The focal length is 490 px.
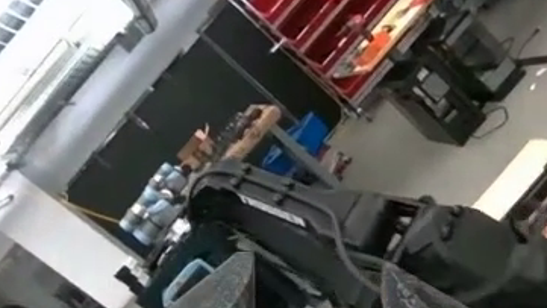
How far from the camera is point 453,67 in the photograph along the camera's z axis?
114.36 inches

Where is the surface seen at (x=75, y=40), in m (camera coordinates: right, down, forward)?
(-1.672, -0.952, 4.153)

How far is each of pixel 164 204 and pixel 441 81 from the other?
5.643 feet

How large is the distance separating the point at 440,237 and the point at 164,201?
2.417 m

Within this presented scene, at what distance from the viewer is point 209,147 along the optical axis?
125.87 inches

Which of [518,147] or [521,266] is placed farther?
[518,147]

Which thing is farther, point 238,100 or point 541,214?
point 238,100

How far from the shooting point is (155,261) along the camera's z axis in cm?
290.6

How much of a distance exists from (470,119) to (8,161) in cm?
364.7

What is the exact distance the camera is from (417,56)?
296.9cm

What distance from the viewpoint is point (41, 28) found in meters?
3.984

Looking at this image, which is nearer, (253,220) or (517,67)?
(253,220)

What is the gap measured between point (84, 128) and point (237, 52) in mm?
1479

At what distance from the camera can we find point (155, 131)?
419.8 cm

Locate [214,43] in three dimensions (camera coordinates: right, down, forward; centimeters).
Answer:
(-51.3, -94.9, 430.4)

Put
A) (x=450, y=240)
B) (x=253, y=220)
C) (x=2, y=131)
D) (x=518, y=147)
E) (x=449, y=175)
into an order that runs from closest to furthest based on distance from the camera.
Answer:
(x=450, y=240)
(x=253, y=220)
(x=518, y=147)
(x=449, y=175)
(x=2, y=131)

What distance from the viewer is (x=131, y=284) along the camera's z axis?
8.995 feet

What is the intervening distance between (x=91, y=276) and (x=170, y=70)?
1912 mm

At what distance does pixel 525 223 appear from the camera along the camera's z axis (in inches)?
26.84

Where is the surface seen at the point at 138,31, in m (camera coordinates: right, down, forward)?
(-1.165, -1.053, 4.280)

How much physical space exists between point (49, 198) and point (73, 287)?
2.643 ft

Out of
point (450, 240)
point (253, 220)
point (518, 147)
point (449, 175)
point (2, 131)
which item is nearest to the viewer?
point (450, 240)

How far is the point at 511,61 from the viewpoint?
299.7 cm
